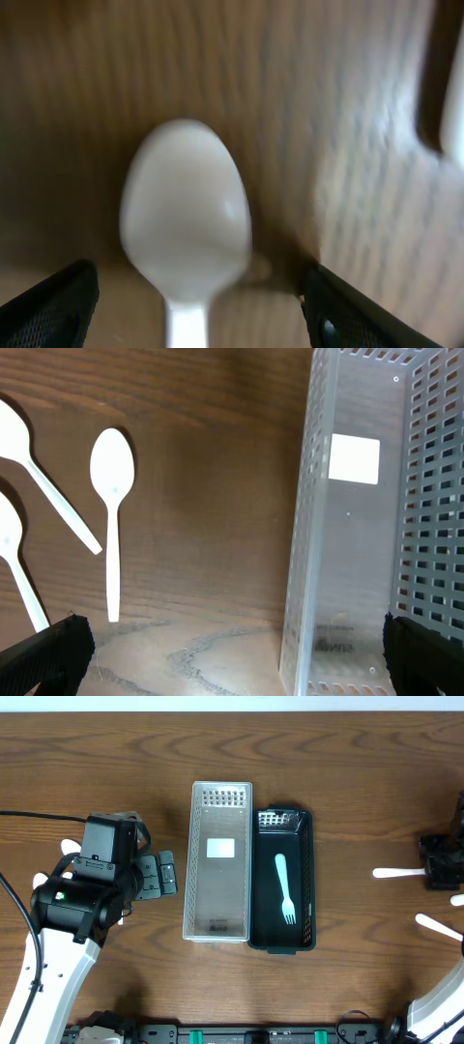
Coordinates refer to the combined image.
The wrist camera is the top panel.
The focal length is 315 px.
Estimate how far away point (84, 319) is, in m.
0.088
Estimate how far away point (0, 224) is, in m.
0.097
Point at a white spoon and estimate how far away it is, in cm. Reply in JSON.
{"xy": [186, 213], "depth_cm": 8.3}
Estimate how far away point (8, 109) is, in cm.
8.1
